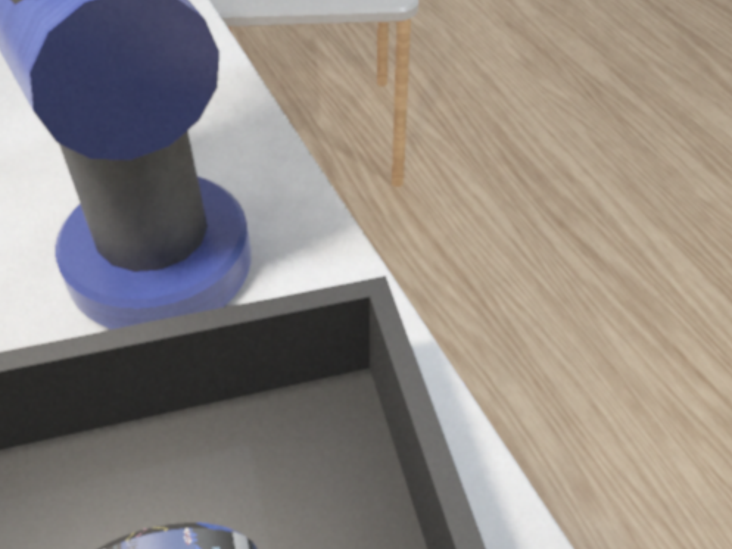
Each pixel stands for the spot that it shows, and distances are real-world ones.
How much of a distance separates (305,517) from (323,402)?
0.245 feet

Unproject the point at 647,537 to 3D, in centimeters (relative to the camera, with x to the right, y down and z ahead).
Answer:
(46.5, 43.6, 136.2)

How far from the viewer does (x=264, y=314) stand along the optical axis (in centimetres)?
46.9

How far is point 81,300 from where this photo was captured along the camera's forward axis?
1.781ft

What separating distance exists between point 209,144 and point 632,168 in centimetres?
149.6

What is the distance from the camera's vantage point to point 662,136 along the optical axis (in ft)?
6.685

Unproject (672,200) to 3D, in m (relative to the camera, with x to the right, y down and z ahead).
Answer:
(0.703, -0.169, 1.886)

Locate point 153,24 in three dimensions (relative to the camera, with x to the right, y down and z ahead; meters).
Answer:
(-0.102, -0.120, 0.407)

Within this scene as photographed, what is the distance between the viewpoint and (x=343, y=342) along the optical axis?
0.503 metres

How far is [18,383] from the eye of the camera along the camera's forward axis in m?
0.455

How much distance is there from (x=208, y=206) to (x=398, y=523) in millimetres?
253

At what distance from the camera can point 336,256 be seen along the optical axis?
1.962ft

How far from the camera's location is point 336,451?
493 mm

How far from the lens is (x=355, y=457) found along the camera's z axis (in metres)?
0.490

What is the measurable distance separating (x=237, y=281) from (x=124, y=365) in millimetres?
119

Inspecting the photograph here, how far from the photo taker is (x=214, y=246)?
0.557 meters
